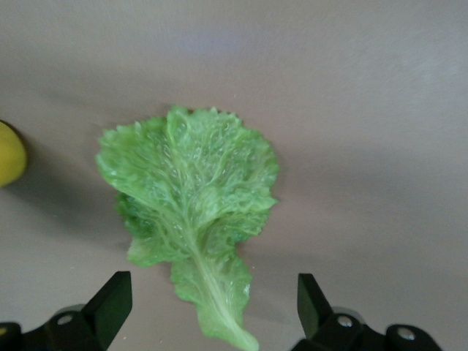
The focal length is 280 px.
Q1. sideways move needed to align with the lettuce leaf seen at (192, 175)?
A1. 0.016 meters to the left

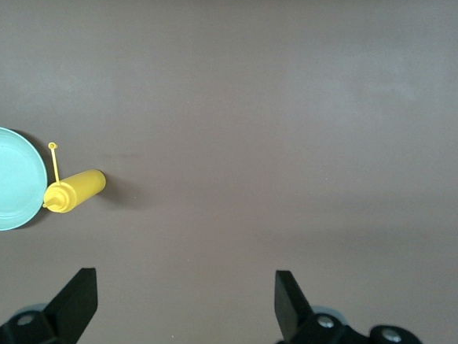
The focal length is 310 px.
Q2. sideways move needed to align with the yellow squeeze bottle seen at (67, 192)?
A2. 0.194 meters to the left

